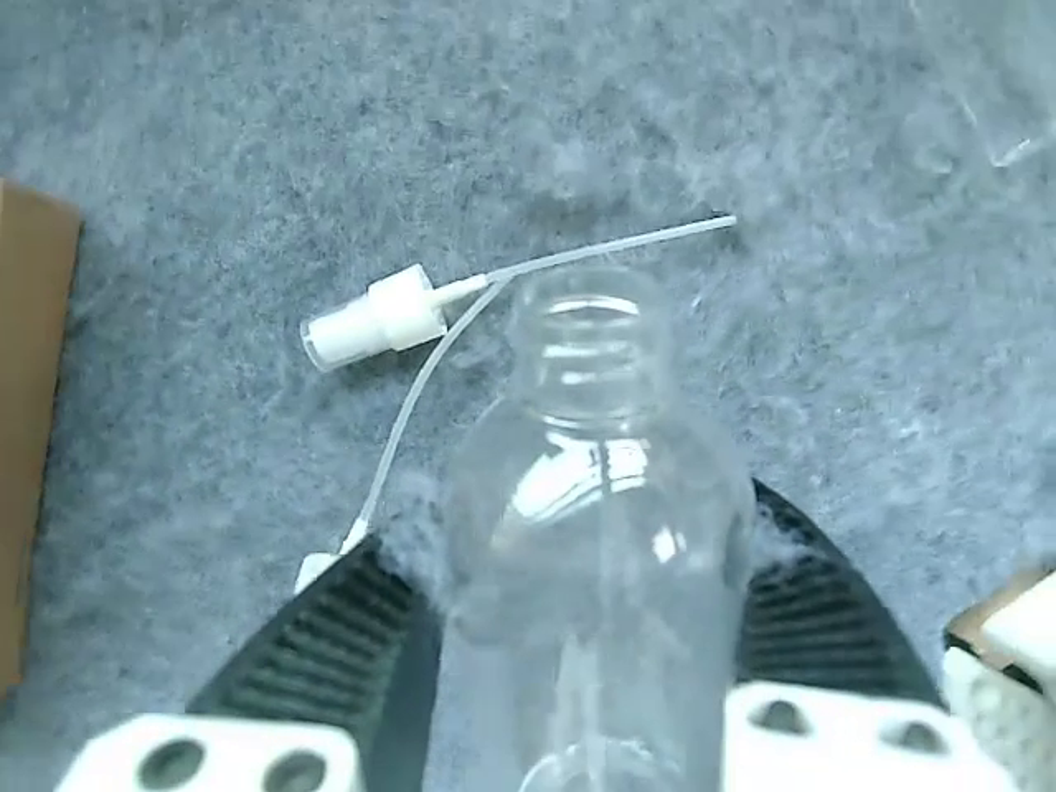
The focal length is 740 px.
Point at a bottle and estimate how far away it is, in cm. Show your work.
Pixel: (632, 611)
Endpoints: (447, 528), (749, 528)
Size in the image = 749 − 447 = 302 px
True size ≈ 4.5 cm
Distance from the camera = focal length × true size ÷ size in the image = 740 × 4.5 ÷ 302 = 11.0 cm
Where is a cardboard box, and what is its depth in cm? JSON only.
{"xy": [53, 231], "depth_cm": 23.0}
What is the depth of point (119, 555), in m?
0.246
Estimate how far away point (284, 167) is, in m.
0.239
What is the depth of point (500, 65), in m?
0.236
